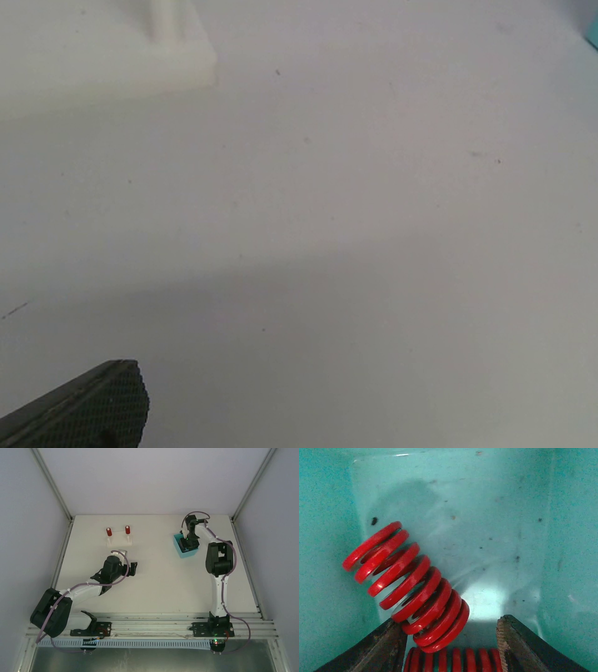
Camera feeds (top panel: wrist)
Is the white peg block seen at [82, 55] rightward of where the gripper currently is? Nope
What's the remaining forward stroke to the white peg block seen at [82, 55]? 0.161m
